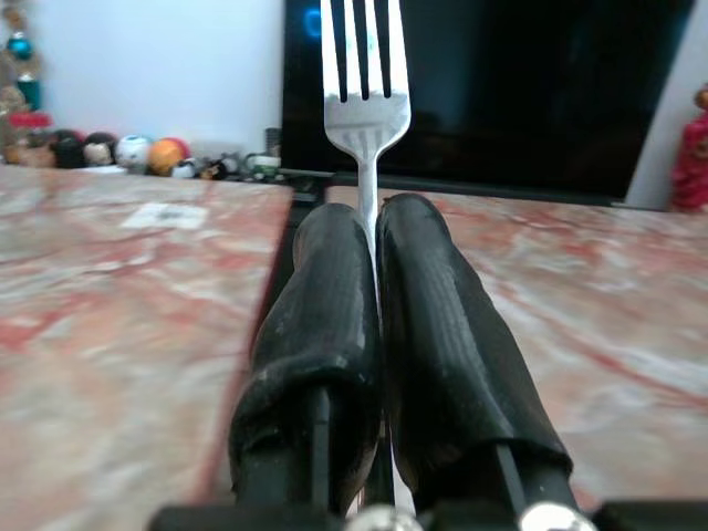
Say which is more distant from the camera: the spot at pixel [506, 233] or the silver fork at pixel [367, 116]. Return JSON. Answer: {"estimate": "spot at pixel [506, 233]"}
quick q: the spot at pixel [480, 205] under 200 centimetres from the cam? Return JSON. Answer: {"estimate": true}
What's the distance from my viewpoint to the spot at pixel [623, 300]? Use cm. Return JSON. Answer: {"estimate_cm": 49.7}
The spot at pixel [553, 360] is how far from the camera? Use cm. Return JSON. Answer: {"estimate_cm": 37.7}
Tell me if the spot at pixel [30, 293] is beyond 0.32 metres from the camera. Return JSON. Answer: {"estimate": true}
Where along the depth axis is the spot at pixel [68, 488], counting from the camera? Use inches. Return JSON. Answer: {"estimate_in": 9.6}
